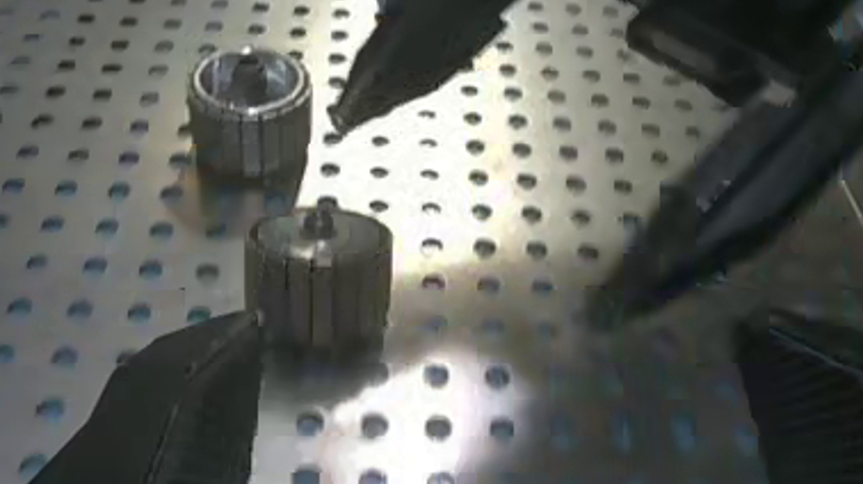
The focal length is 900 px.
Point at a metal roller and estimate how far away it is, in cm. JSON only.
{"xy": [320, 263], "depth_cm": 19.9}
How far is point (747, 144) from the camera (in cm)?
16.9
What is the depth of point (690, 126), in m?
0.296
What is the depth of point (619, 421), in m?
0.212
